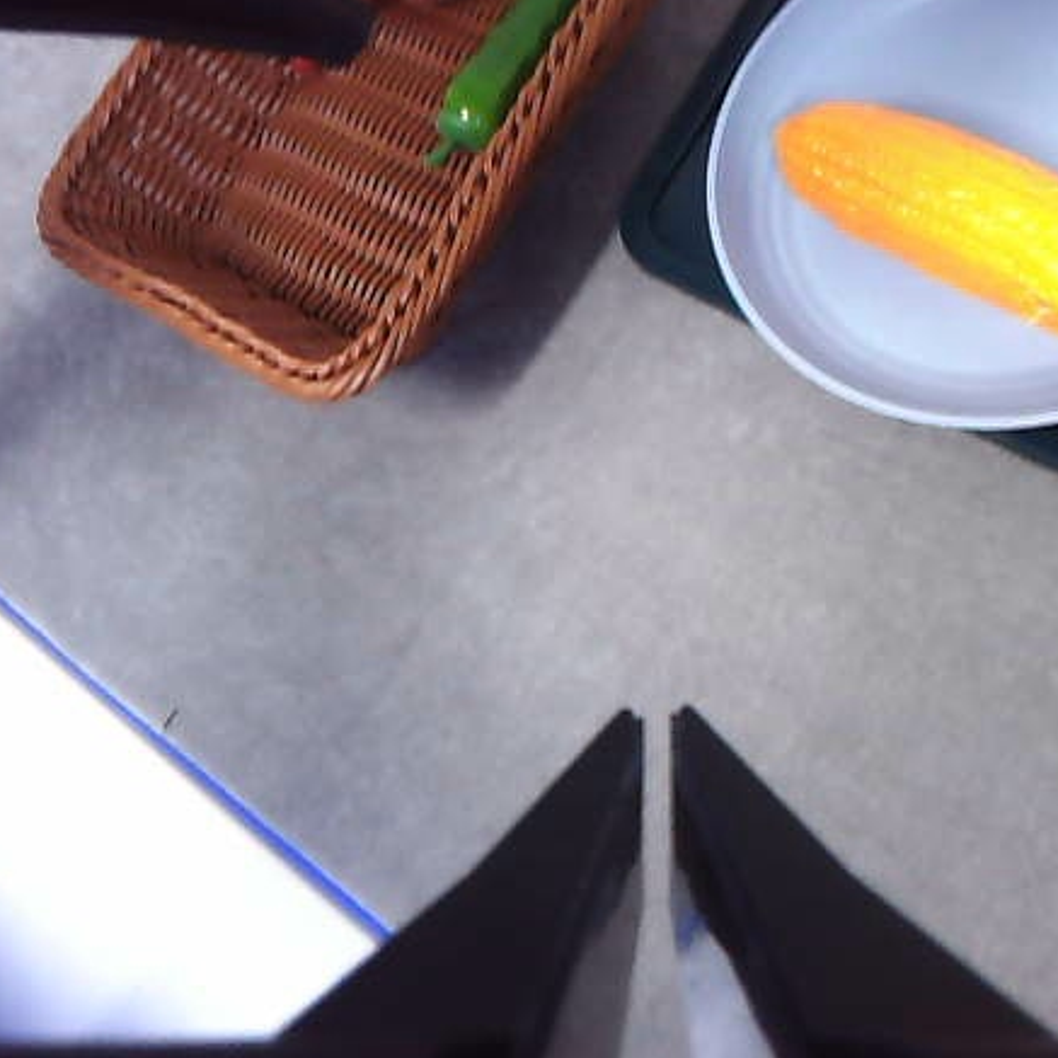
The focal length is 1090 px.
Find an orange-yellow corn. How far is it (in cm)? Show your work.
Position in the image: (967, 209)
Edge pixels: (932, 274), (994, 143)
Apparent span = √((994 - 932)² + (274 - 143)²) = 145 px
Real span ≈ 4.5 cm
Depth = focal length × real span / apparent span = 1090 × 4.5 / 145 = 33.8 cm
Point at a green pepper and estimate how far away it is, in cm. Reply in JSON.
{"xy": [483, 93], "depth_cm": 41.7}
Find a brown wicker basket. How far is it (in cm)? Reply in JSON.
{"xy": [262, 204], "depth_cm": 48.3}
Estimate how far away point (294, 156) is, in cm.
48.5
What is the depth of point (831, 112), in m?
0.38
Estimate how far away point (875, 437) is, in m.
0.38
